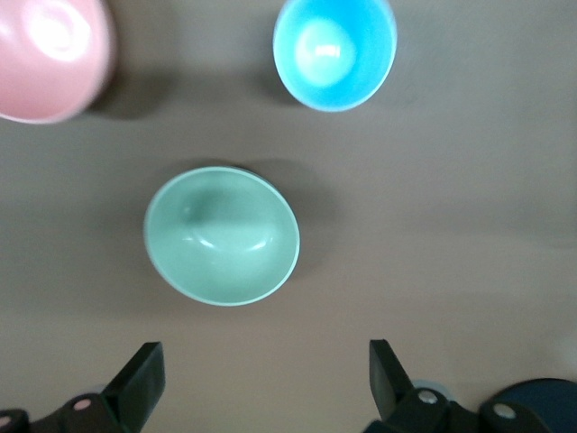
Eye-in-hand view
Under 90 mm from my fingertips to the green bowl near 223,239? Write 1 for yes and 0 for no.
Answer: 0
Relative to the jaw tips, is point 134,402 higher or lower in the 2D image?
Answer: Lower.
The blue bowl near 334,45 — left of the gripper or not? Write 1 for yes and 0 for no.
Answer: 0
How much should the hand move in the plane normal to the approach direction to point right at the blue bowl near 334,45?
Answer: 48 mm to the right, 186 mm up.
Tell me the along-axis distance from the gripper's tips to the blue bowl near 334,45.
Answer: 143 mm.
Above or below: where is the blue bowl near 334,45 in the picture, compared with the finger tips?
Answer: Above.
